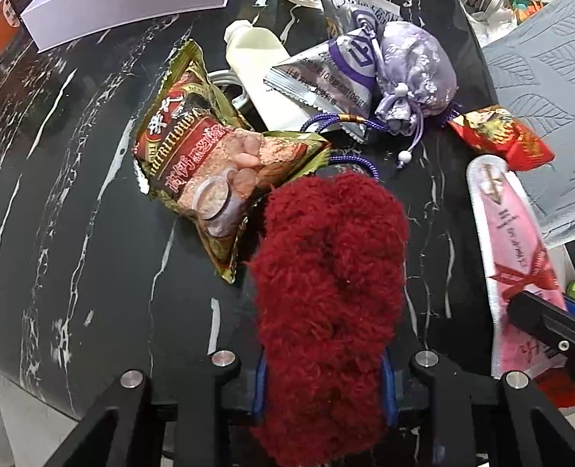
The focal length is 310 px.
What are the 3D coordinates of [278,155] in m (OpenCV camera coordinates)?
(-0.004, -0.033, 0.127)

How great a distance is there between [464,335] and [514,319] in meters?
0.032

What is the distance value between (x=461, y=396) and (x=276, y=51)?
0.195 m

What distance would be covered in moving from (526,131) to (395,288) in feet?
0.461

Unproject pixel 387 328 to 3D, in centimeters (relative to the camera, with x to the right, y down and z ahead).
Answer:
(2.9, 2.8, 8.4)

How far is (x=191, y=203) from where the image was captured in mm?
121

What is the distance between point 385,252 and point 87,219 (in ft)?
0.541

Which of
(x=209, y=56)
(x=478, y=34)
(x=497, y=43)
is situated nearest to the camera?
(x=209, y=56)

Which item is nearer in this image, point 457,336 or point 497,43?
point 457,336

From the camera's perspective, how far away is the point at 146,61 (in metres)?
0.194

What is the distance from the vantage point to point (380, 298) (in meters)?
0.083

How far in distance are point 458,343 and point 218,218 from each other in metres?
0.137

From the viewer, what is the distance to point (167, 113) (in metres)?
0.120

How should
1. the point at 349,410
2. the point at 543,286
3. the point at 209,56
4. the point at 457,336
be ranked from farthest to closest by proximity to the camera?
the point at 209,56 > the point at 457,336 > the point at 543,286 > the point at 349,410

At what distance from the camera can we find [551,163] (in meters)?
0.292

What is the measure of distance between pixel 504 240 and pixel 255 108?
0.509ft

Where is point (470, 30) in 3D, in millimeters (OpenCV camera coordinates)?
(186, -214, 227)

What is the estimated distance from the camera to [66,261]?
148mm

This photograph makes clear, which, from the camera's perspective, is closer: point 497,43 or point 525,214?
point 525,214

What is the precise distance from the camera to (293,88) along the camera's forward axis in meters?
0.156

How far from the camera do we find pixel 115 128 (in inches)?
6.89

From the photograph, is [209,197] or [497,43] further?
[497,43]

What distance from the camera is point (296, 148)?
130 mm
